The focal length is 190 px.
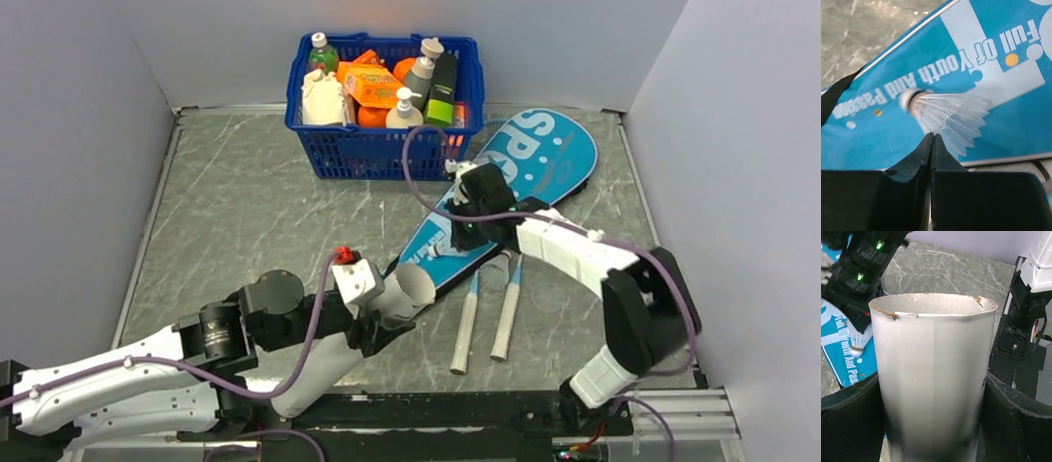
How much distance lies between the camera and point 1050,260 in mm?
304

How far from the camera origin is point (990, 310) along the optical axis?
8.4 centimetres

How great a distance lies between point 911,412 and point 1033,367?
0.417 m

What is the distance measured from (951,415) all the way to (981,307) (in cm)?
6.4

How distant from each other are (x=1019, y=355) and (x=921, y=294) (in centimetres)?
37.9

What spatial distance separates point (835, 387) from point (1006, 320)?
0.442 metres

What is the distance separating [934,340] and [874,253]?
0.228m

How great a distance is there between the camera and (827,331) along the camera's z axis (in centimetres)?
46.2

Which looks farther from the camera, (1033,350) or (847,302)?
(1033,350)

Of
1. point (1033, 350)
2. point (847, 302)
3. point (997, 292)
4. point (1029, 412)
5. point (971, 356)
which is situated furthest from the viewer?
point (997, 292)

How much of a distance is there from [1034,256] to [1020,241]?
0.347 meters

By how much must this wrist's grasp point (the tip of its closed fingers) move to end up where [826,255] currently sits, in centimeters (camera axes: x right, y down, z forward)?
(-18.1, -16.9, 16.7)

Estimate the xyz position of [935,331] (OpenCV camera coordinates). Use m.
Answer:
(0.000, -0.006, 0.074)

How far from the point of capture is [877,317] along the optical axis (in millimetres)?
83

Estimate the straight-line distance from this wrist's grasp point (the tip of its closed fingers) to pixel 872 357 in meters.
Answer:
0.315

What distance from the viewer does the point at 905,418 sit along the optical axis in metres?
0.092

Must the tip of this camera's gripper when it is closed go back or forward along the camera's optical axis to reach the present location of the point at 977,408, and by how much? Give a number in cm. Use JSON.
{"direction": "back", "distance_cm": 4.7}

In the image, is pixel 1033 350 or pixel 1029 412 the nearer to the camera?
pixel 1029 412

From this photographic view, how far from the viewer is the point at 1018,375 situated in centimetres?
42.1

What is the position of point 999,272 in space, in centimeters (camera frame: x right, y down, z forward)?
(20.6, -24.0, 60.3)

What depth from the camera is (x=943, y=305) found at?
0.418ft

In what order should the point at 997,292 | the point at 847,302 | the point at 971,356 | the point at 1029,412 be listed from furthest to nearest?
the point at 997,292
the point at 847,302
the point at 971,356
the point at 1029,412

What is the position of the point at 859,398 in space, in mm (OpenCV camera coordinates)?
(-35, 23, 86)

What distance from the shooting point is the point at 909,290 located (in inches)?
22.13

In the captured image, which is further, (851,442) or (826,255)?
(826,255)

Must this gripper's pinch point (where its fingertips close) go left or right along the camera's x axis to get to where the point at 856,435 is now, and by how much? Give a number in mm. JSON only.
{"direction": "left", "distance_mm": 35}

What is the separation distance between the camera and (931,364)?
0.259ft
